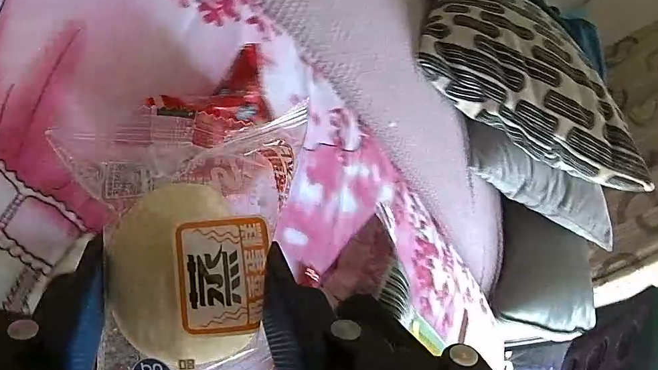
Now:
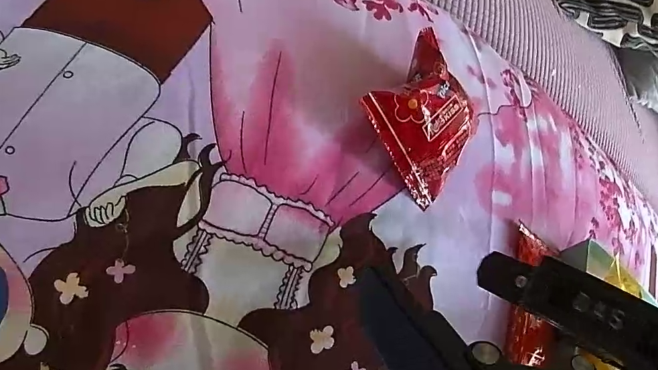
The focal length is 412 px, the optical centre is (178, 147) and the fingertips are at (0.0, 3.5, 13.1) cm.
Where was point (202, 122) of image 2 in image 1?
out of view
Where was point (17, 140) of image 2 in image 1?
out of view
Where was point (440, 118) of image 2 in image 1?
[232, 140]
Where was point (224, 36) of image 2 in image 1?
[21, 0]
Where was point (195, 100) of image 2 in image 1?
out of view
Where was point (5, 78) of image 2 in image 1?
out of view
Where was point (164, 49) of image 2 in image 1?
out of view
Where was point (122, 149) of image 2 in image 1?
out of view
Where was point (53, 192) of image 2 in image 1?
out of view
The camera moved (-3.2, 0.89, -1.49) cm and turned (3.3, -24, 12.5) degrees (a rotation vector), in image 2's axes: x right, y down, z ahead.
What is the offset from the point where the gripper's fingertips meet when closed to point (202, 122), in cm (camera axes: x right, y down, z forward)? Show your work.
In image 1: out of view, so can't triangulate
Depth by eye ~ 18.8 cm
Right of the camera = (x - centre x) * depth / focal length = (202 - 178) * 18.8 / 412 = 1.1 cm
Down from the camera = (y - centre y) * depth / focal length = (122 - 147) * 18.8 / 412 = -1.1 cm
From the fingertips = (right, down, depth) - fingertips = (1.1, -1.1, 18.8) - (0.0, 3.5, 13.1) = (1.1, -4.6, 5.7) cm
Between the fingers? no
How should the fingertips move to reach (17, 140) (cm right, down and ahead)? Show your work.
In image 1: out of view, so can't triangulate
Depth by eye ~ 16.8 cm
Right of the camera ~ -7.0 cm
Down from the camera ~ -0.3 cm
From the fingertips = (right, down, depth) - fingertips = (-7.0, -0.3, 16.8) - (0.0, 3.5, 13.1) = (-7.0, -3.8, 3.7) cm
Between the fingers? no
